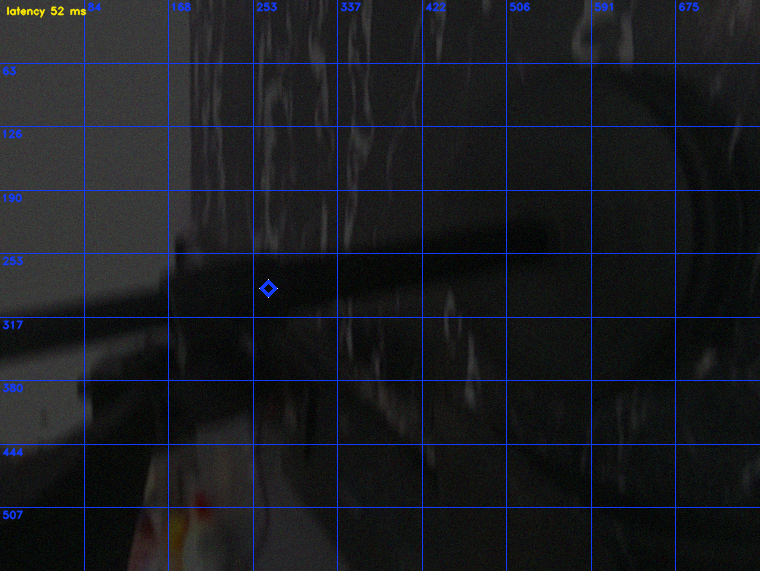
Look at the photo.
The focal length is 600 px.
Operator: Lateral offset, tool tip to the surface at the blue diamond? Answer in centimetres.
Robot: 0.7 cm to the left
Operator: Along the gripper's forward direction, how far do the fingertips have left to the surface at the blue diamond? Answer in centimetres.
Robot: 3.2 cm
